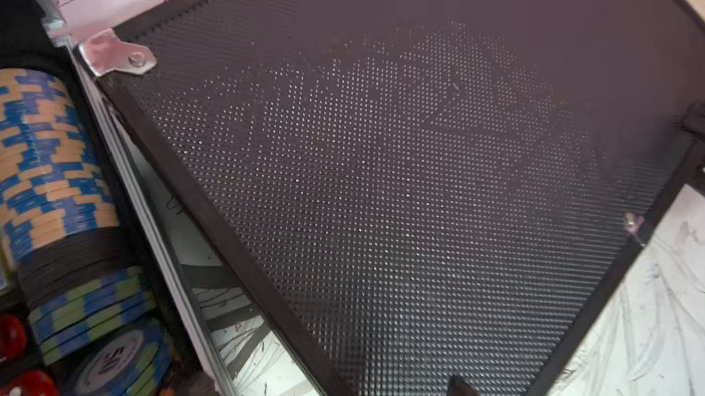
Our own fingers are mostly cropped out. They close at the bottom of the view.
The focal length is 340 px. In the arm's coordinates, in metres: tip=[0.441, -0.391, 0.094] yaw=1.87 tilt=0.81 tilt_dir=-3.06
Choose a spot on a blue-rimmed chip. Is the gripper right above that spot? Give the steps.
Blue-rimmed chip: pixel (111, 370)
Where the gripper would land: (320, 384)
Gap right in the picture ~ -0.071 m
Gap up in the picture ~ 0.002 m
Picture right, in the arm's axes = (cos(yaw), sin(yaw)) = (cos(1.87), sin(1.87)) = (-0.295, 0.956)
Picture up, in the arm's axes = (-sin(yaw), cos(yaw)) = (-0.956, -0.295)
Move = gap right * picture right + gap up * picture up = -0.071 * (-0.295, 0.956) + 0.002 * (-0.956, -0.295) = (0.019, -0.068) m
Target = tip + move = (0.441, -0.391) + (0.019, -0.068) = (0.460, -0.459) m
Distance to move = sqrt(0.019**2 + (-0.068)**2) = 0.071 m
Lined up (within 0.02 m)? 0.071 >= 0.02, so no
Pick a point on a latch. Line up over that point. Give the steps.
Latch: pixel (107, 53)
Where the gripper would land: (320, 384)
Gap right in the picture ~ -0.078 m
Gap up in the picture ~ 0.103 m
Picture right, in the arm's axes = (cos(yaw), sin(yaw)) = (cos(1.87), sin(1.87)) = (-0.295, 0.956)
Picture up, in the arm's axes = (-sin(yaw), cos(yaw)) = (-0.956, -0.295)
Move = gap right * picture right + gap up * picture up = -0.078 * (-0.295, 0.956) + 0.103 * (-0.956, -0.295) = (-0.075, -0.105) m
Target = tip + move = (0.441, -0.391) + (-0.075, -0.105) = (0.366, -0.496) m
Distance to move = sqrt((-0.075)**2 + (-0.105)**2) = 0.129 m
Lined up before moving (within 0.02 m)? 0.129 >= 0.02, so no
